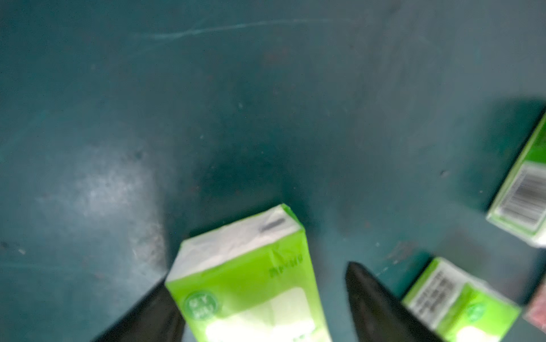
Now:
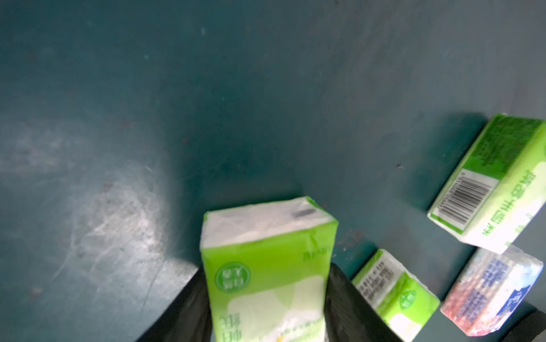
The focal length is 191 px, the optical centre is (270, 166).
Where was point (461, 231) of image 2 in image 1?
[533, 232]
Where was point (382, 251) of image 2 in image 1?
[439, 260]
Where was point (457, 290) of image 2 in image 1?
[543, 293]
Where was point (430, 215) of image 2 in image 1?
[491, 216]
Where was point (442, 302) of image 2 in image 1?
[524, 307]
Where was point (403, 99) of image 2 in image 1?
[438, 107]
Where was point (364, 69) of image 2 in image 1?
[391, 91]
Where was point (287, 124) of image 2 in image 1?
[322, 157]
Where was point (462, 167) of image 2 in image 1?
[524, 159]
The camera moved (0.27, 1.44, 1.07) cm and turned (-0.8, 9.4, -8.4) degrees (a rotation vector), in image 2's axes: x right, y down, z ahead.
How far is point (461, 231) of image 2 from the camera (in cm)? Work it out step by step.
Match in image 1: (533, 232)
Lens distortion: small
With the camera's turn undone = (533, 232) rotated by (0.8, -9.4, 8.4) degrees = (448, 247)
Parallax in y = 247 - 231 = 16 px
Pixels from centre = 247 - 166 = 81 px
Depth = (focal length * move down - pixels from centre * move ahead) / parallax = (191 * 1.44 - 81 * 1.07) / 16 = (275.04 - 86.67) / 16 = 188.37 / 16 = 11.8 cm
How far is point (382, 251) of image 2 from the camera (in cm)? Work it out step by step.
Match in image 1: (439, 260)
Lens distortion: small, but non-square pixels can throw off triangulation
Depth by eye ≈ 12.6 cm
